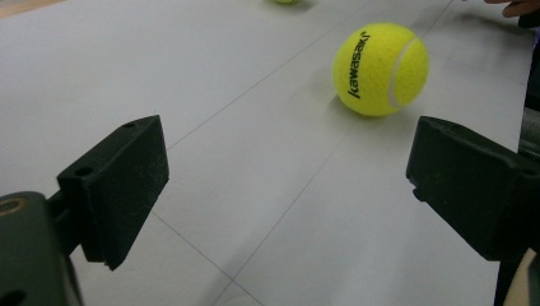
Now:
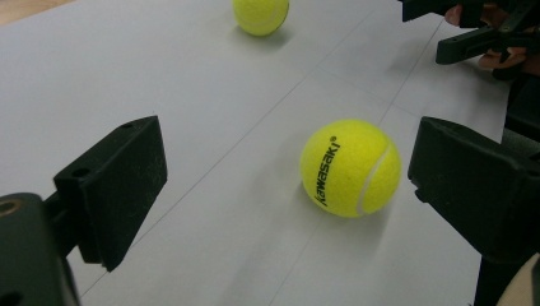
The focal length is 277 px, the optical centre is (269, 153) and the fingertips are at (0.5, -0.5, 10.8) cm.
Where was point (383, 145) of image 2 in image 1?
[411, 34]
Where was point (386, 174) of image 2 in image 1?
[415, 56]
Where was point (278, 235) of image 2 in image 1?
[311, 138]
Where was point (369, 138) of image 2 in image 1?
[397, 28]
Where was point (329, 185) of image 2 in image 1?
[361, 71]
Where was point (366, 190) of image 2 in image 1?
[397, 70]
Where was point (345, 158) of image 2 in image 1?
[375, 43]
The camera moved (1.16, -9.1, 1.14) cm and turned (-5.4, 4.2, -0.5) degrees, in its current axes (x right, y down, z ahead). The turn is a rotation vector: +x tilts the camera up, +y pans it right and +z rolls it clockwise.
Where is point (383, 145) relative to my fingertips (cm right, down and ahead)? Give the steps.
Match in image 1: (411, 34)
Lens distortion: small
Corrected for the turn = (411, 34) rotated by (5.4, -4.2, 0.5) degrees = (393, 8)
Parallax in y = 8 − 145 = -137 px
Pixels from centre = 8 − 153 = -145 px
Depth = (focal length × move down − pixels from centre × move ahead) / parallax = (277 × (-9.1) − (-145) × 1.14) / (-137) = (-2520.7 − (-165.3)) / (-137) = -2355.4 / (-137) = 17.2 cm
Right of the camera = (x − centre x) × depth / focal length = (383 − 269) × 17.2 / 277 = 7.1 cm
Down from the camera = (y − centre y) × depth / focal length = (145 − 153) × 17.2 / 277 = -0.5 cm
Offset = (right, down, depth) − fingertips = (7.1, -0.5, 17.2) − (0.5, -0.5, 10.8) = (6.6, 0.0, 6.4) cm
Between the fingers? no
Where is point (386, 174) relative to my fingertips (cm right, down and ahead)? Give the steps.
Match in image 1: (415, 56)
Lens distortion: small
Corrected for the turn = (415, 56) rotated by (5.4, -4.2, 0.5) degrees = (396, 31)
Parallax in y = 31 − 174 = -143 px
Pixels from centre = 31 − 153 = -122 px
Depth = (focal length × move down − pixels from centre × move ahead) / parallax = (277 × (-9.1) − (-122) × 1.14) / (-143) = (-2520.7 − (-139.08)) / (-143) = -2381.62 / (-143) = 16.7 cm
Right of the camera = (x − centre x) × depth / focal length = (386 − 269) × 16.7 / 277 = 7.1 cm
Down from the camera = (y − centre y) × depth / focal length = (174 − 153) × 16.7 / 277 = 1.3 cm
Offset = (right, down, depth) − fingertips = (7.1, 1.3, 16.7) − (0.5, -0.5, 10.8) = (6.6, 1.8, 5.9) cm
Between the fingers? no
